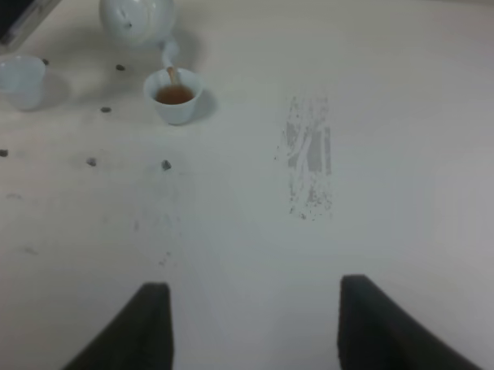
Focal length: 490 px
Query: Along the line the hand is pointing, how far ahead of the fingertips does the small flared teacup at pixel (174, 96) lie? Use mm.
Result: ~402 mm.
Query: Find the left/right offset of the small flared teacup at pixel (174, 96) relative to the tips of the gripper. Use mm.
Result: Left 53 mm.
